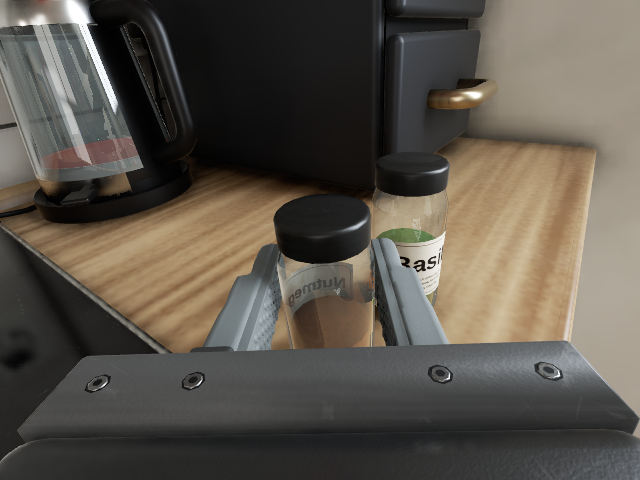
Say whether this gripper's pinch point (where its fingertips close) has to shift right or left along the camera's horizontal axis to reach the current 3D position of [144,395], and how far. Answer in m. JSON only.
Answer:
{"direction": "left", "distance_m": 0.039}

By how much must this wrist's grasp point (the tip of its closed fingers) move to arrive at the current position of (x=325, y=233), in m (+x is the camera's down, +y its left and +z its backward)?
(-0.012, 0.002, 0.048)

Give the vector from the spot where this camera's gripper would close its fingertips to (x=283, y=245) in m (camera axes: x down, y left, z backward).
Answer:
(-0.007, 0.017, 0.038)

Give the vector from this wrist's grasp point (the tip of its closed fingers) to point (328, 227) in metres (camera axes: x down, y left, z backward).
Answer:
(-0.014, 0.001, 0.045)

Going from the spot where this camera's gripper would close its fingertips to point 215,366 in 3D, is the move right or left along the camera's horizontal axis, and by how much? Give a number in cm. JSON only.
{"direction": "left", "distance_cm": 2.6}

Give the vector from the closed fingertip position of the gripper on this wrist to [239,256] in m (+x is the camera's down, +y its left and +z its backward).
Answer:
(0.005, 0.073, -0.124)

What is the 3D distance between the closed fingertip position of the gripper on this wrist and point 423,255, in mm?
56

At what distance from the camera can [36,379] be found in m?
0.183

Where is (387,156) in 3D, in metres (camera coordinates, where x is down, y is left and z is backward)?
(-0.047, -0.038, -0.188)

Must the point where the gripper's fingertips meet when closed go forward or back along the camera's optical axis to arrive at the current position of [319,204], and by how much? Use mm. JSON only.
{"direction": "back", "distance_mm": 27}

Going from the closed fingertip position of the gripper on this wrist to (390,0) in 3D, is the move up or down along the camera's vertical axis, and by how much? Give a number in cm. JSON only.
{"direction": "up", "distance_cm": 20.8}

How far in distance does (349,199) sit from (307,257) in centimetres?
3.4

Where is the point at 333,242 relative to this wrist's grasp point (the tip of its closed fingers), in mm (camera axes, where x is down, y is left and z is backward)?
(-8, -1, 46)

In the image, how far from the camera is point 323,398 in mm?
64

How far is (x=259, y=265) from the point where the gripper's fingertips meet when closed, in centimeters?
3.7

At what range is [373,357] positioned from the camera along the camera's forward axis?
0.072m

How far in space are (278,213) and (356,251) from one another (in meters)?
0.034

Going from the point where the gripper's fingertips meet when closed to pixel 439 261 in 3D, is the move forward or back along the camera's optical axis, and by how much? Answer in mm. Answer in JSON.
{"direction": "forward", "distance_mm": 30}

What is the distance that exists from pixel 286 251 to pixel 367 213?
0.034m

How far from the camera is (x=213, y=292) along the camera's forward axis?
0.247 metres
